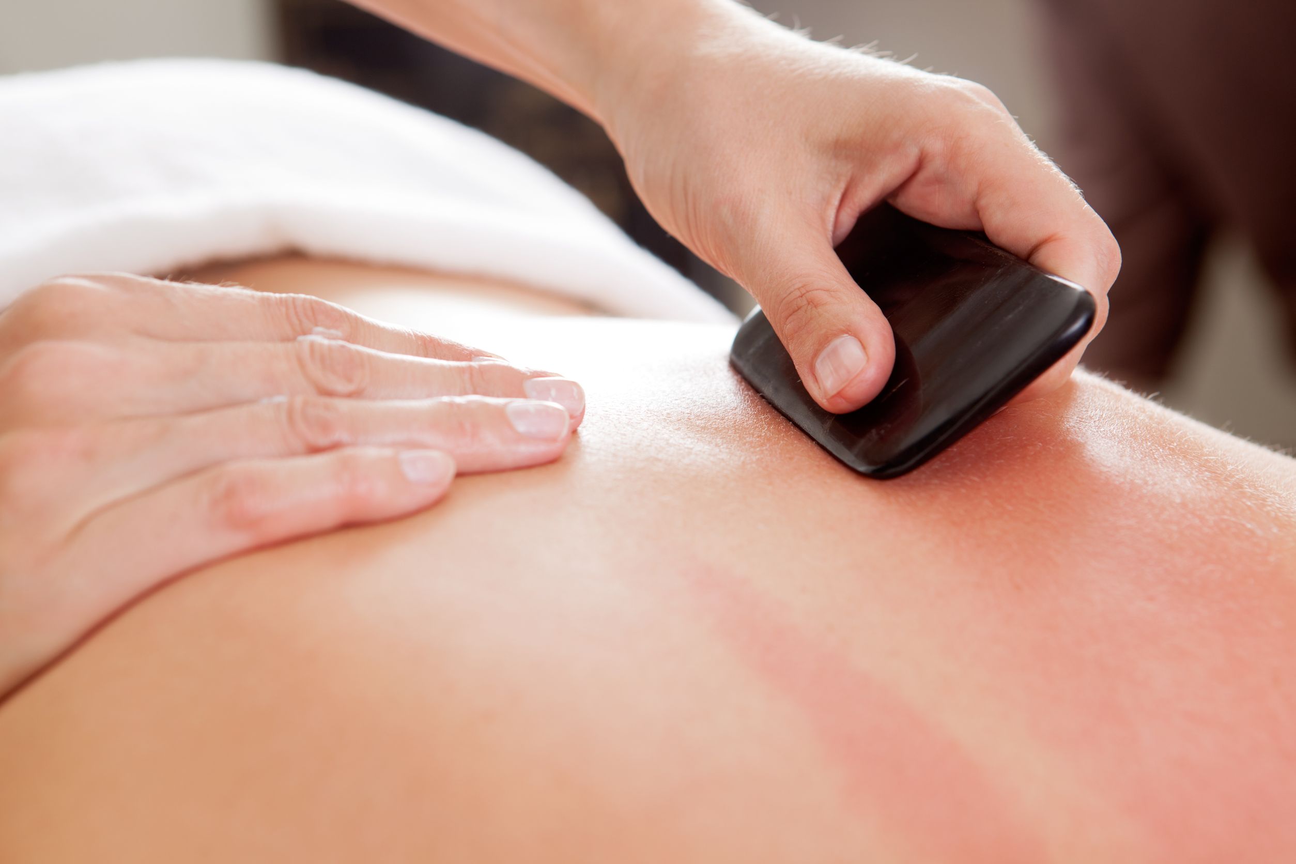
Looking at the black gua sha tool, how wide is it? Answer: about 5.5 cm
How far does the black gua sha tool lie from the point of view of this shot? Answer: about 27.0 cm
